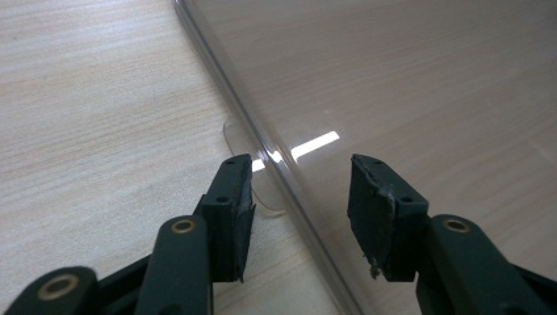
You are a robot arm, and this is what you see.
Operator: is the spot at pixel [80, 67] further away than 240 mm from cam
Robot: no
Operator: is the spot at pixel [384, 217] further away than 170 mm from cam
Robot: no
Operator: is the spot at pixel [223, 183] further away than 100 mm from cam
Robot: no
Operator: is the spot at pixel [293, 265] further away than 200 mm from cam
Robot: no
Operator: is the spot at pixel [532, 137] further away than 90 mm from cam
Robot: yes
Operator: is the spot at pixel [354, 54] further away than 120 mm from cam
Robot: yes
